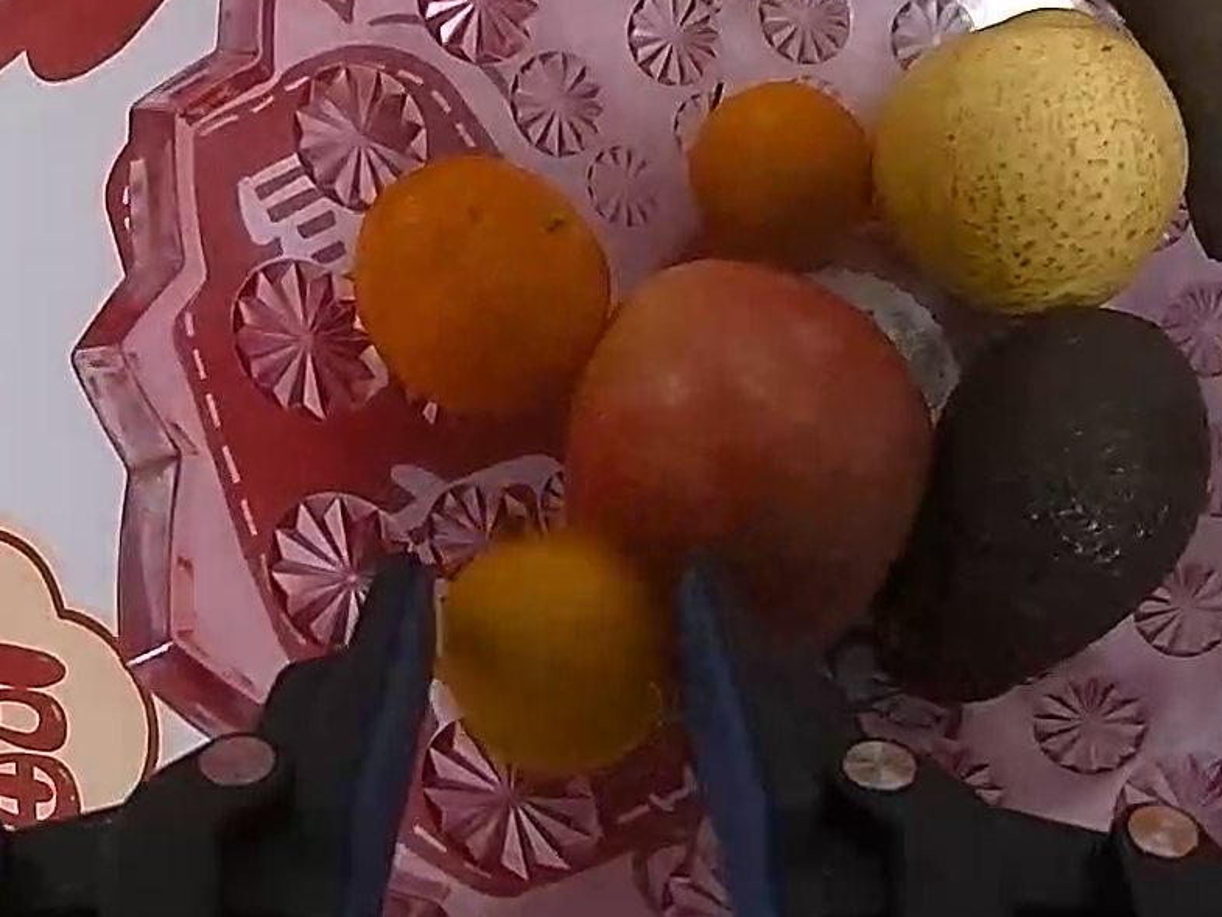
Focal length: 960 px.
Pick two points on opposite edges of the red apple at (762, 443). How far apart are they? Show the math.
Real size ≈ 5.7 cm
Endpoints: (583, 373), (918, 504)
Apparent size = √((918 − 583)² + (504 − 373)²) = 360 px
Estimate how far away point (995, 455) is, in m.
0.150
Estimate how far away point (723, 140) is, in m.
0.192
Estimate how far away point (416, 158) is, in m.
0.189
